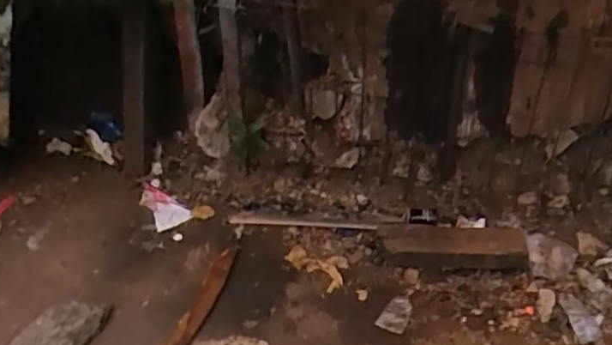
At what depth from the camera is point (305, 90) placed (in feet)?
6.090

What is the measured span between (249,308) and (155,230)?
43.7 cm

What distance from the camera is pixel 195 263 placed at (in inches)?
69.92

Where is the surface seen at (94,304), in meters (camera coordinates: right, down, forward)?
(-0.557, 0.349, 1.592)

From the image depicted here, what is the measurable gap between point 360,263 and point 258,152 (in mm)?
479

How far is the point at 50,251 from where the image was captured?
72.18 inches

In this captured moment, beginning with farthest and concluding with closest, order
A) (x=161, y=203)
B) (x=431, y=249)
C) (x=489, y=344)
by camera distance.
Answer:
(x=161, y=203), (x=431, y=249), (x=489, y=344)

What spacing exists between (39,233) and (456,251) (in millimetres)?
1283

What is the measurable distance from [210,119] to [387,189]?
2.069ft

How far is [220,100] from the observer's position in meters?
1.960

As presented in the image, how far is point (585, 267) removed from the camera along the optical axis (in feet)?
5.421

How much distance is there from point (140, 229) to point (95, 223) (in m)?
0.147

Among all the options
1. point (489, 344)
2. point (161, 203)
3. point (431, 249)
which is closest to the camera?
point (489, 344)

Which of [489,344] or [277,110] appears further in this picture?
[277,110]

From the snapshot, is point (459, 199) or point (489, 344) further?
point (459, 199)

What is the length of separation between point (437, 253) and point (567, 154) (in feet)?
1.711

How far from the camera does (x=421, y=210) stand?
70.52 inches

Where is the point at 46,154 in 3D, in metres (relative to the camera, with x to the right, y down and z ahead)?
(-0.933, -0.064, 2.176)

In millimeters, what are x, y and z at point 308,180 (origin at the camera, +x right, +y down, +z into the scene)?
(9, 27, 1918)

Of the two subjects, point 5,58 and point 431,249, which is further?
point 5,58

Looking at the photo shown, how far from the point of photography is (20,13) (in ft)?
7.214

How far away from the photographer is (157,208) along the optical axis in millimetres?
1955

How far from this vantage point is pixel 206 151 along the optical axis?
79.57 inches
